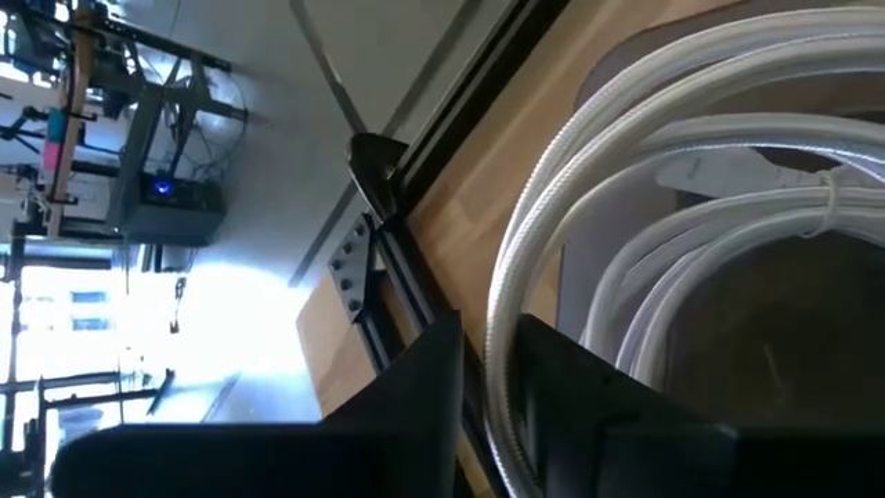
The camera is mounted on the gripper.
Distance from the fingertips to the white coil at x=510, y=296: 2.3 cm.
